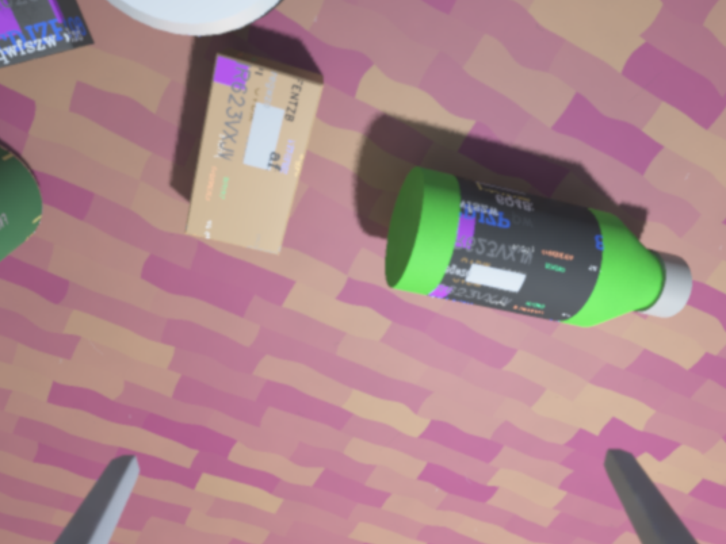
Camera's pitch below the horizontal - 61°
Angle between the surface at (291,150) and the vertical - 90°
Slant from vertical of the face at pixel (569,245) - 53°
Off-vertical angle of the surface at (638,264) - 45°
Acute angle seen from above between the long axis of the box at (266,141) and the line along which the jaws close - 72°
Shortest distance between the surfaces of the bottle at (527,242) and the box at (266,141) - 4.7 cm
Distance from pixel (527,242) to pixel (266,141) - 11.0 cm
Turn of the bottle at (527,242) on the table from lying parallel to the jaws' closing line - 16°
